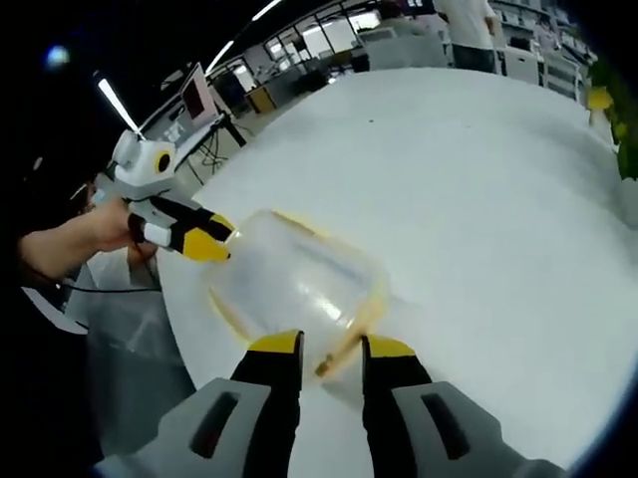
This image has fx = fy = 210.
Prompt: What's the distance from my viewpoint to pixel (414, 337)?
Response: 162 millimetres, roughly.

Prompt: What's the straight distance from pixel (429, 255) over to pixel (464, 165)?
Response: Roughly 158 millimetres.

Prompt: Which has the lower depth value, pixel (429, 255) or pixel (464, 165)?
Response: Pixel (429, 255) is in front.

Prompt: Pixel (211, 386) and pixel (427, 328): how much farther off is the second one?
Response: Around 110 millimetres deeper.

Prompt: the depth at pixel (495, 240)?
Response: Estimated at 172 millimetres.

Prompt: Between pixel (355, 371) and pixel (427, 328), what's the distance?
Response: I'd say 75 millimetres.

